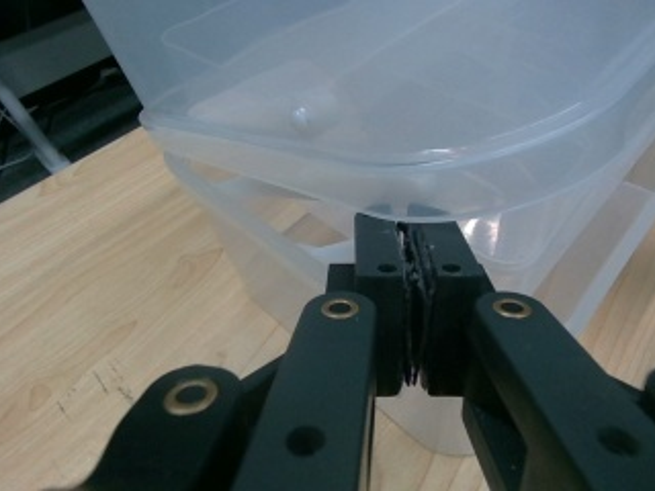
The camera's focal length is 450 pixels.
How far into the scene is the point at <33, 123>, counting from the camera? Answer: 143.3 centimeters
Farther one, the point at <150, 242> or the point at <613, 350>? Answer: The point at <150, 242>
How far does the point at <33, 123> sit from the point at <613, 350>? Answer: 165.6 centimeters
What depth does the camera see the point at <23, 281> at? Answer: 30.5 centimeters
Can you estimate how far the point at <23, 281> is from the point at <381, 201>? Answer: 28.7 centimeters
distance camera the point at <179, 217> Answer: 32.4 centimeters
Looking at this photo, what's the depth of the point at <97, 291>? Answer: 28.9 centimeters
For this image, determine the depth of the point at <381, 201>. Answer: 11.2 centimeters
